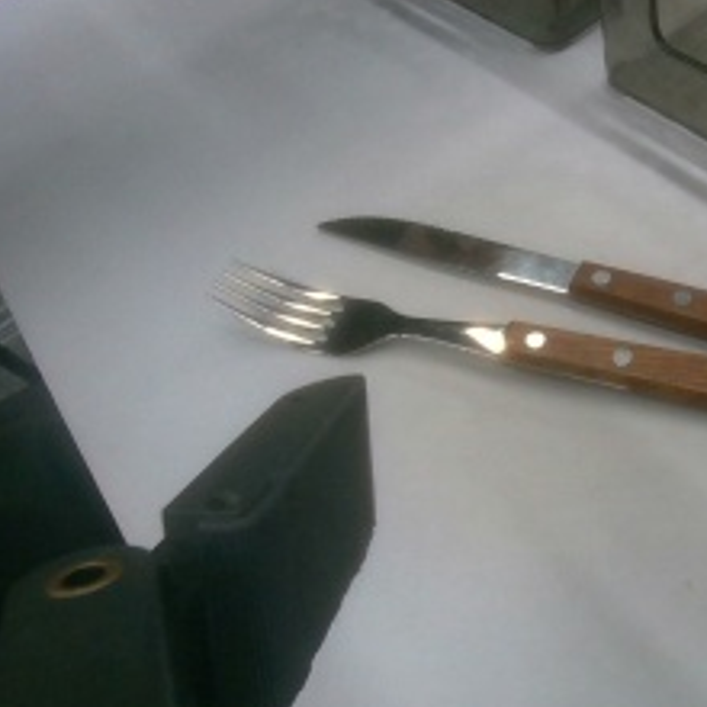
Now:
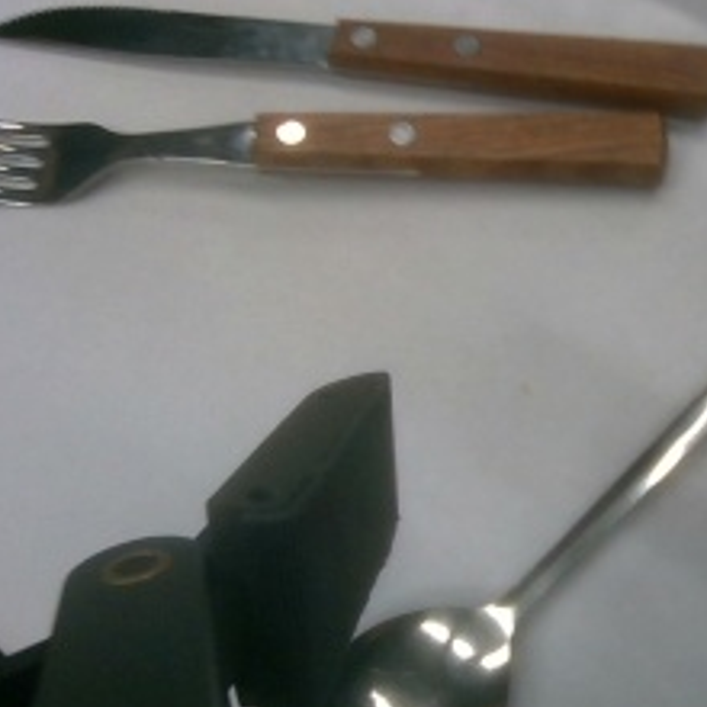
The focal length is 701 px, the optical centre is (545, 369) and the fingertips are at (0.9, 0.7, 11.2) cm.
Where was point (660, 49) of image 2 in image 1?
out of view
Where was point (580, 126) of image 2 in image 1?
out of view
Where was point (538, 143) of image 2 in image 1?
out of view
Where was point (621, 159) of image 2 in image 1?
out of view
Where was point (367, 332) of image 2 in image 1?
[561, 508]
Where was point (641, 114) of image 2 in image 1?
out of view
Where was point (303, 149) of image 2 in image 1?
[541, 353]
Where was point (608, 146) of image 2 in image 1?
out of view
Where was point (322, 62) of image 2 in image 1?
[564, 289]
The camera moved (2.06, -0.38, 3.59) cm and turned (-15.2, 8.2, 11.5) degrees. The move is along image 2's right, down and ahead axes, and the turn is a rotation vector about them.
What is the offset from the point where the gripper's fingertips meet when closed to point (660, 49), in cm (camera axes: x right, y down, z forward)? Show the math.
Match in image 1: out of view, so can't triangulate
Depth by eye ~ 16.4 cm
Right of the camera = (x - centre x) * depth / focal length = (660 - 545) * 16.4 / 701 = 2.7 cm
Down from the camera = (y - centre y) * depth / focal length = (49 - 369) * 16.4 / 701 = -7.5 cm
Offset = (right, down, depth) - fingertips = (2.7, -7.5, 16.4) - (0.9, 0.7, 11.2) = (1.8, -8.2, 5.2) cm
Between the fingers? no
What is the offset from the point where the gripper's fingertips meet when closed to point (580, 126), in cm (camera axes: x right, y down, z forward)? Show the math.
Match in image 1: out of view, so can't triangulate
Depth by eye ~ 16.0 cm
Right of the camera = (x - centre x) * depth / focal length = (580 - 545) * 16.0 / 701 = 0.8 cm
Down from the camera = (y - centre y) * depth / focal length = (126 - 369) * 16.0 / 701 = -5.5 cm
Offset = (right, down, depth) - fingertips = (0.8, -5.5, 16.0) - (0.9, 0.7, 11.2) = (-0.1, -6.2, 4.8) cm
Between the fingers? no
